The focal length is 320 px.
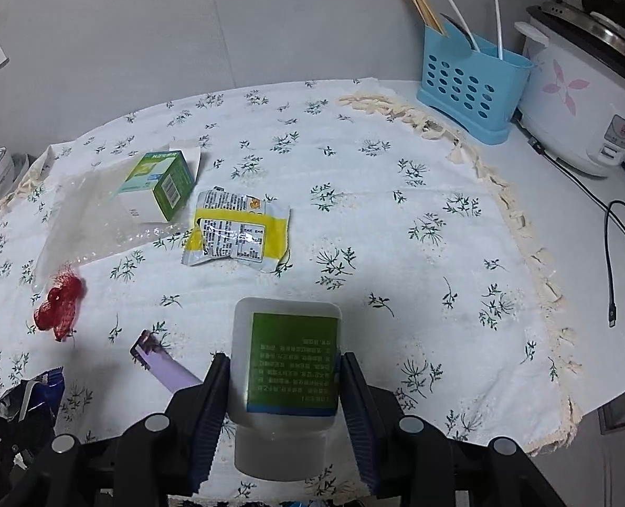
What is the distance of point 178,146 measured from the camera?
0.40 m

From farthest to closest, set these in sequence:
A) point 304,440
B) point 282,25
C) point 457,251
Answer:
point 282,25
point 457,251
point 304,440

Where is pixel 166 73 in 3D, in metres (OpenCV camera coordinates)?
(-0.232, -0.307, 0.438)

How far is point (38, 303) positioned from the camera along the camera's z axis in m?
0.29

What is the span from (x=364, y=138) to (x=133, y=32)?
39.5 centimetres

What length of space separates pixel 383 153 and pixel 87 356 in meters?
0.40

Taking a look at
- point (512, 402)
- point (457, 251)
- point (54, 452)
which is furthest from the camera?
point (457, 251)

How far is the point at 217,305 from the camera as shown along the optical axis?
279mm

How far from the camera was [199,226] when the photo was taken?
292 millimetres

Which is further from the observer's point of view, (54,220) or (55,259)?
(54,220)

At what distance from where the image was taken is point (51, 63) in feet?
1.12

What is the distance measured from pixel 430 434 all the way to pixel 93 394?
298 mm

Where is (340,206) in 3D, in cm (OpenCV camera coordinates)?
(3.0, -4.9, 33.3)

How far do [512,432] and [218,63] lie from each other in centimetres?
60.3

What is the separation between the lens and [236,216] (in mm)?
301

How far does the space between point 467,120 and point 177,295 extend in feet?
1.44

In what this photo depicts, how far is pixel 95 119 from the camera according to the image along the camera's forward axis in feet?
1.54

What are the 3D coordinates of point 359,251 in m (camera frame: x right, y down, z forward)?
(0.044, -0.002, 0.304)

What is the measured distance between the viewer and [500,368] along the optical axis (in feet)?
0.76

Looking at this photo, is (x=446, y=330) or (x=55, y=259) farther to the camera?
(x=55, y=259)

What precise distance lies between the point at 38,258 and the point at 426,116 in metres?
0.57

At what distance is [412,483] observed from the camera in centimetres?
5.2

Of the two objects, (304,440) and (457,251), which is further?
(457,251)
